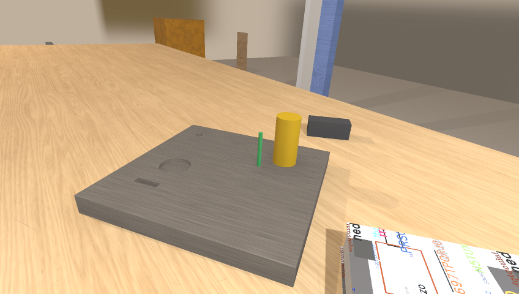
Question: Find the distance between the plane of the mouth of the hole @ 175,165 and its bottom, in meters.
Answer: 0.004

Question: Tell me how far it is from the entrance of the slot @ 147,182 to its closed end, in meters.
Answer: 0.005

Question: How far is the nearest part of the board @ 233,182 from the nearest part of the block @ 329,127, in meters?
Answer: 0.083

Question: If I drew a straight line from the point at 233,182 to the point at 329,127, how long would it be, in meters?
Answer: 0.214

